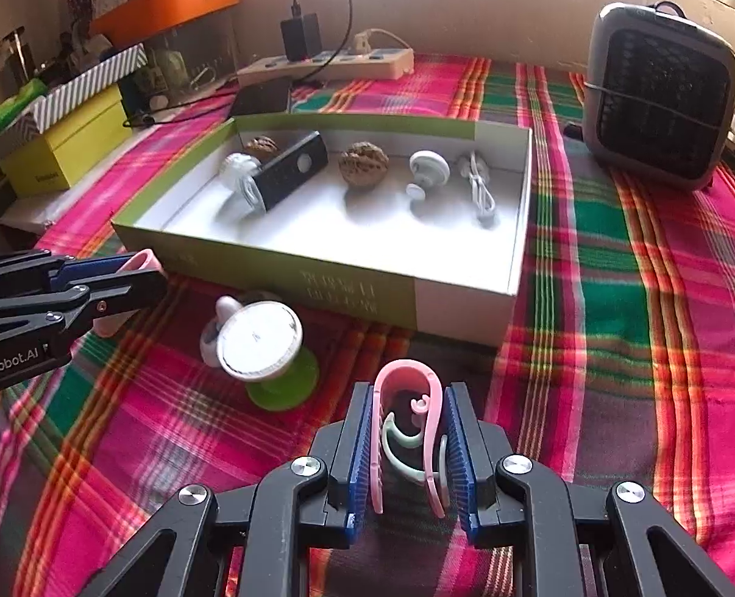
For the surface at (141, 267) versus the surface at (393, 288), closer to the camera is the surface at (393, 288).
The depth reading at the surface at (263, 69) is 452 mm.
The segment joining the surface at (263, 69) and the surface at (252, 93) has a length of 81 mm.
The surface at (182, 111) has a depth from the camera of 464 mm.
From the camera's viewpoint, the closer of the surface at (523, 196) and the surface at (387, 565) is the surface at (387, 565).
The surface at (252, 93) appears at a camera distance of 410 mm.
